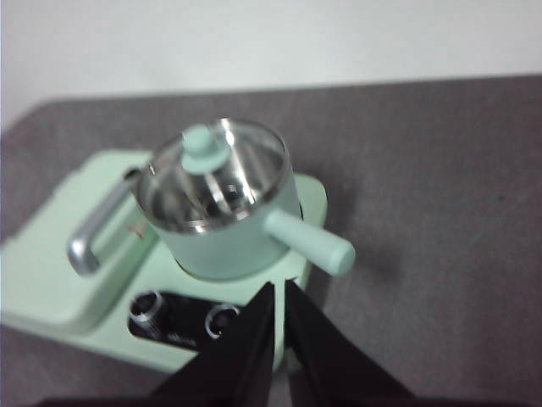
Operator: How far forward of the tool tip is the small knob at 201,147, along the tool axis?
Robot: approx. 0.242 meters
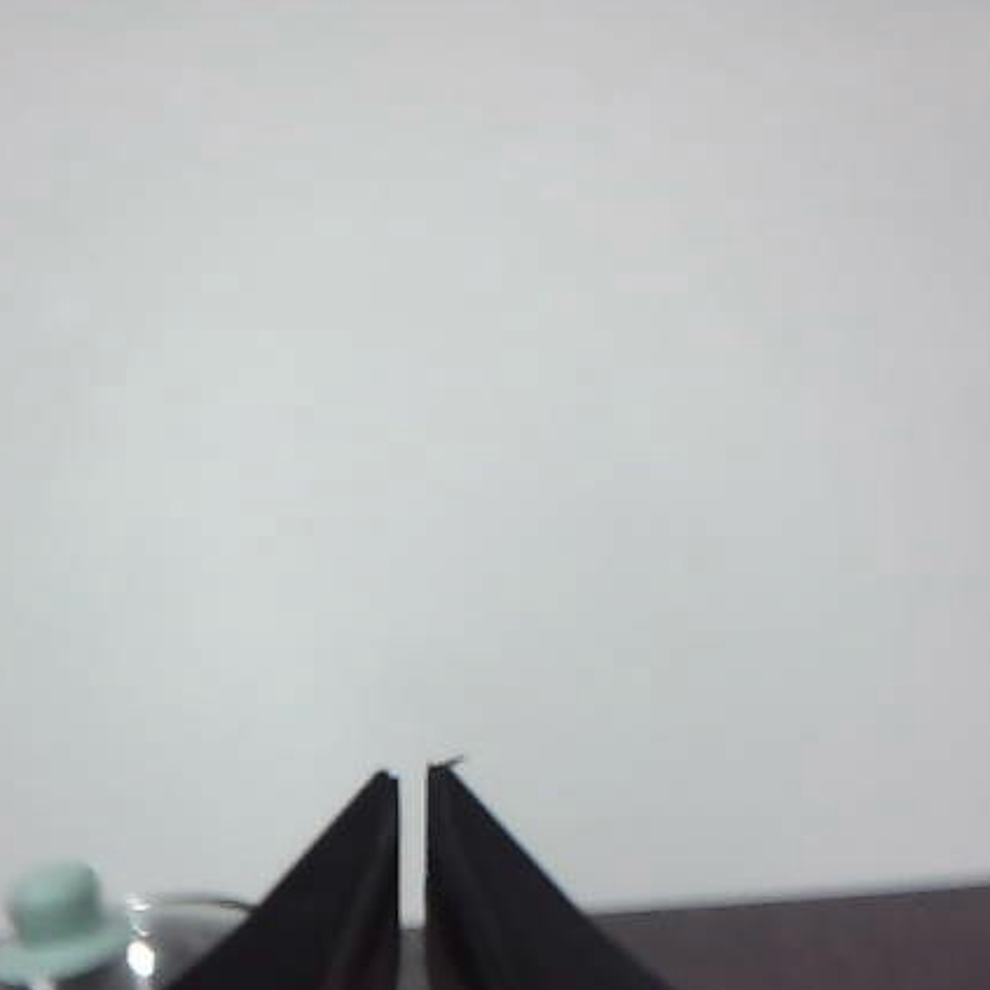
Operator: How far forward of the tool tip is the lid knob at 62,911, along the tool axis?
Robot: approx. 0.190 meters
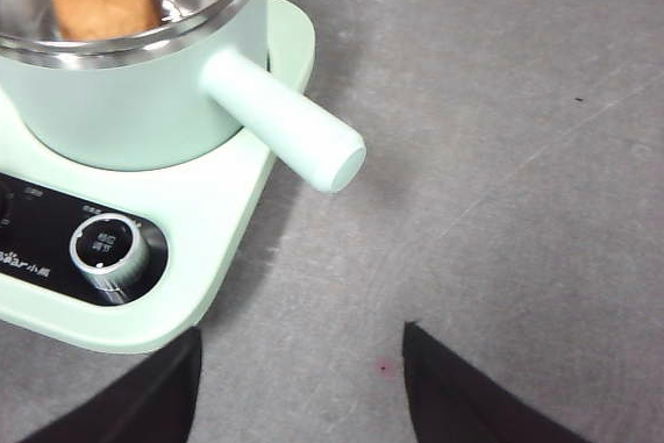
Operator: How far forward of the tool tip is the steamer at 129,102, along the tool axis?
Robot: approx. 0.147 meters
